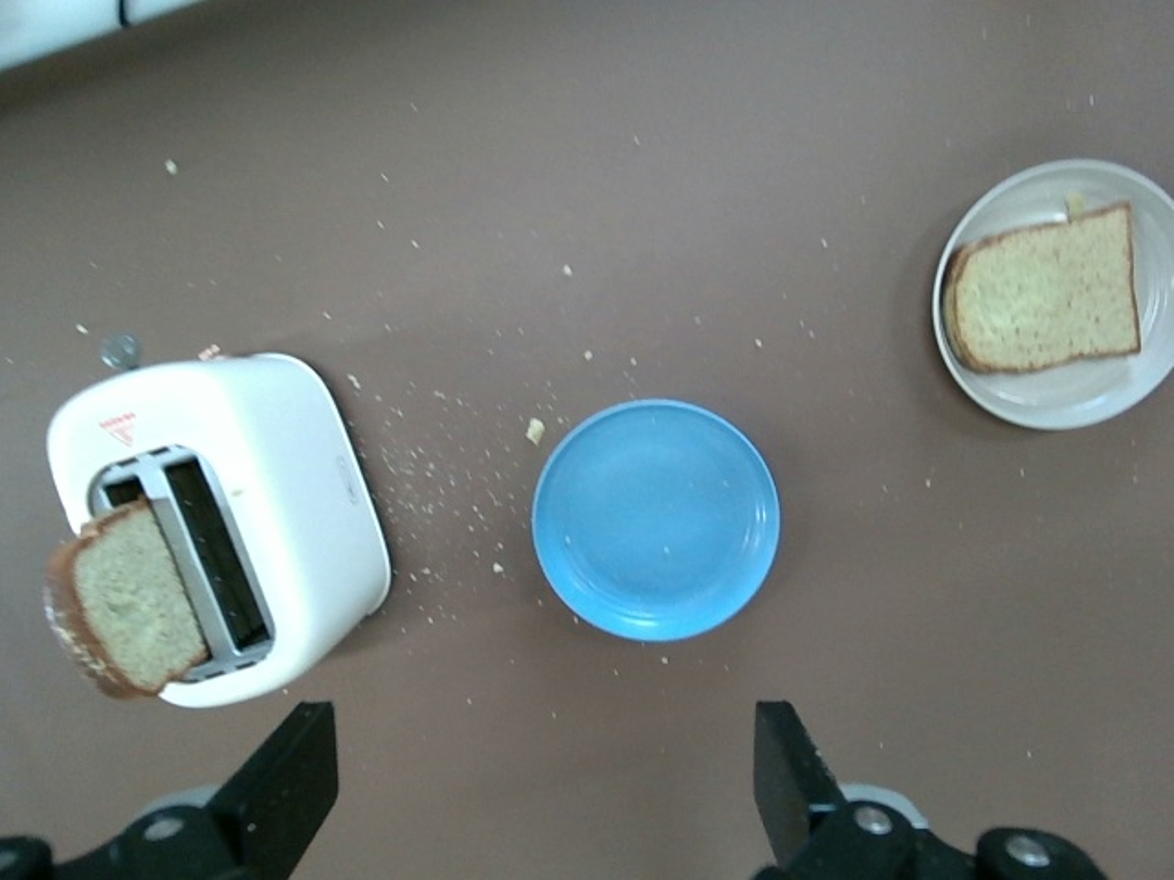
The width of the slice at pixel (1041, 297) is 14.0 cm.
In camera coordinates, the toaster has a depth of 43.4 cm.
